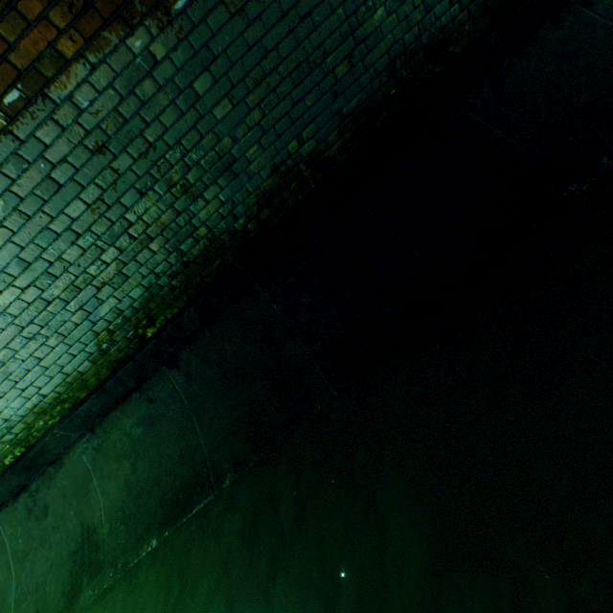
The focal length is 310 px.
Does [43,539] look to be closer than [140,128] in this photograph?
No

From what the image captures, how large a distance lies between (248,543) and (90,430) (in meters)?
2.10

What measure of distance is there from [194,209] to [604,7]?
3.89 meters

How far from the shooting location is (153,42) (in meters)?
1.87

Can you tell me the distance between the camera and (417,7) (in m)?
2.38

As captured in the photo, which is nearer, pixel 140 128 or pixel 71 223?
pixel 140 128

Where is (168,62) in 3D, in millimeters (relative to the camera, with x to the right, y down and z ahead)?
(-879, -1548, 1946)

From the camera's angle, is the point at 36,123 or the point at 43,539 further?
the point at 43,539

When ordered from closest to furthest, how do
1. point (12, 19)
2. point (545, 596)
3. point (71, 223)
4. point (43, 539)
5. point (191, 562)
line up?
1. point (545, 596)
2. point (12, 19)
3. point (71, 223)
4. point (191, 562)
5. point (43, 539)

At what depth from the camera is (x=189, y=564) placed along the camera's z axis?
240cm

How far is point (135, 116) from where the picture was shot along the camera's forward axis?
6.66ft

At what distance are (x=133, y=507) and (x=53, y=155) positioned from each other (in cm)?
291

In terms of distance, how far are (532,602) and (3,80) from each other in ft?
12.4

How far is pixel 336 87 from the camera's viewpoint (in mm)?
2465

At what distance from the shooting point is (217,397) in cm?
287

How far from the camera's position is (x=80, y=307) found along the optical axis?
2602 mm

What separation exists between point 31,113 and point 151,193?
75 cm

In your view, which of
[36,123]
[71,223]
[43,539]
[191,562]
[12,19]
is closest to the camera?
[12,19]

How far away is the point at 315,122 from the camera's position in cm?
255

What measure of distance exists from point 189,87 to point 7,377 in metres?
2.85

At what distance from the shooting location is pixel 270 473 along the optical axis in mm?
2432

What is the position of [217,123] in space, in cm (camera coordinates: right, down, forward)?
(-65, -135, 226)

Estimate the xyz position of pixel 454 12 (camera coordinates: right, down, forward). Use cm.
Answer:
(122, -242, 252)
